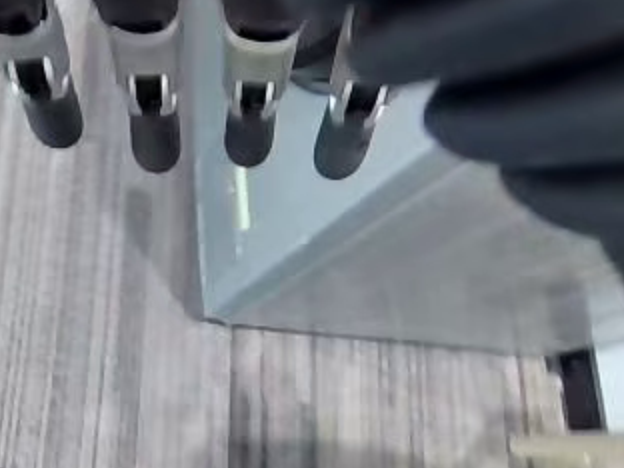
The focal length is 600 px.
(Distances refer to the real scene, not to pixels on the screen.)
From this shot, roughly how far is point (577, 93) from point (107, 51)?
754mm

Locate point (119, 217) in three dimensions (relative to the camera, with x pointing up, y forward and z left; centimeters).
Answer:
(1.8, 65.3, 21.7)

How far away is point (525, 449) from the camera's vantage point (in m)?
0.790

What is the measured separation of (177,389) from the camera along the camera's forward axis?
61.5 cm

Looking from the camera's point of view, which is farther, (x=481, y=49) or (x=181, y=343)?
(x=181, y=343)

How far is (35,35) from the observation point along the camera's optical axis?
4.86 inches

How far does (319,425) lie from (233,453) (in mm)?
108

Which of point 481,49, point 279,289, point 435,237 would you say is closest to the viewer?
point 481,49

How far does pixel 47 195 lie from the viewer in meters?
0.624

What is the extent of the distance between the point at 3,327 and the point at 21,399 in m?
0.072

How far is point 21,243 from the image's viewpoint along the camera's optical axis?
1.952 ft

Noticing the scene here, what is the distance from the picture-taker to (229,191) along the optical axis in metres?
0.607

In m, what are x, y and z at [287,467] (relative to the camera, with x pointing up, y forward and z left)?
(-0.255, 0.641, 0.029)

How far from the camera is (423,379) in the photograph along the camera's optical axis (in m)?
0.759

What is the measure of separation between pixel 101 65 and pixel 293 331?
1.287 feet

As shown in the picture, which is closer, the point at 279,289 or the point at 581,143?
the point at 581,143

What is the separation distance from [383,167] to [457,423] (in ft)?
1.670

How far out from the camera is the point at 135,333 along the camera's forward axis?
0.615 metres

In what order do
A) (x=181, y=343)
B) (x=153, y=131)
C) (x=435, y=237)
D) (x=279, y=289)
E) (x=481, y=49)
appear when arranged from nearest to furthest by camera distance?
(x=481, y=49) → (x=153, y=131) → (x=435, y=237) → (x=279, y=289) → (x=181, y=343)

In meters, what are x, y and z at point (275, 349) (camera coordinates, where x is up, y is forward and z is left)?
(-0.134, 0.683, 0.045)

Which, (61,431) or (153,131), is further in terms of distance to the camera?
(61,431)

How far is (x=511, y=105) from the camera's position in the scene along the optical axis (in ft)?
0.181

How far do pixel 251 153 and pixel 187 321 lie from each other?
0.487 m
